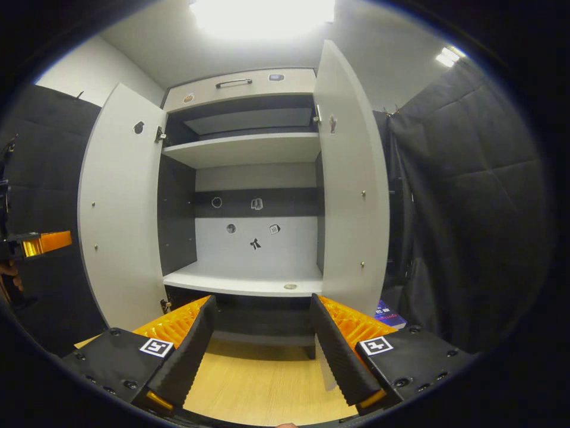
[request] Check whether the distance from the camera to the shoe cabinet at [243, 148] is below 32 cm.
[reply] no
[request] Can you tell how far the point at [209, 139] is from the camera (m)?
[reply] 0.764 m
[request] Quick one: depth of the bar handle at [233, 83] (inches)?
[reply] 18.8 in
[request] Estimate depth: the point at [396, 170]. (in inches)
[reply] 40.3 in
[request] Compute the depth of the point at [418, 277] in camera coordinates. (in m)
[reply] 0.828 m
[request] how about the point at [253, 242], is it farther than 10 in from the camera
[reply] yes
